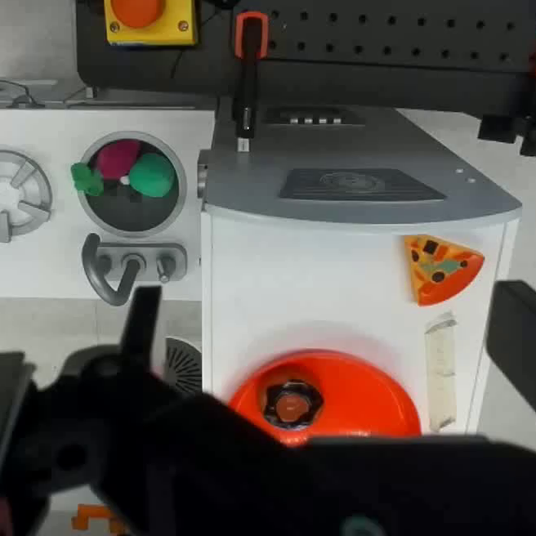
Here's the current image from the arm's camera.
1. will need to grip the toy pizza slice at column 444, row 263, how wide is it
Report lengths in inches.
~2.3 inches
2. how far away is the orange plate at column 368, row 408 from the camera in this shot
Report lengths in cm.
~54.9 centimetres
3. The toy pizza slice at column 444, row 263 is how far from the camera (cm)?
~48.7 centimetres
